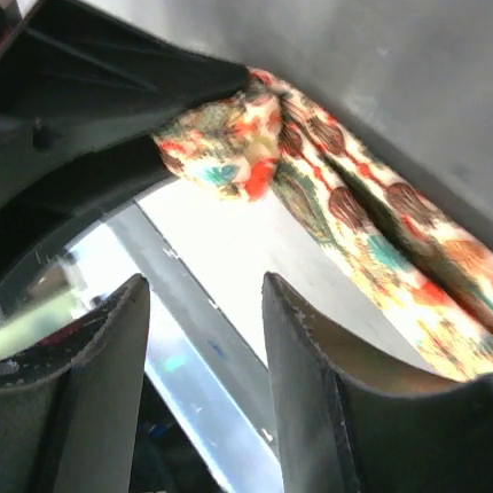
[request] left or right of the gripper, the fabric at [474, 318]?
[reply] For the fabric at [474, 318], it's right.
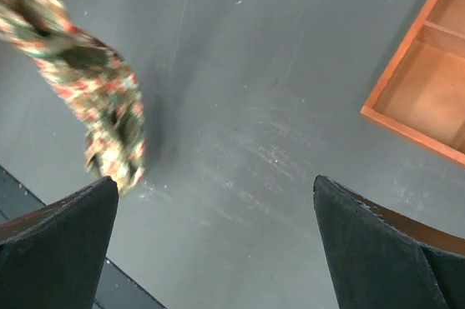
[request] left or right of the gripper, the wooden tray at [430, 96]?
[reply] For the wooden tray at [430, 96], it's right.
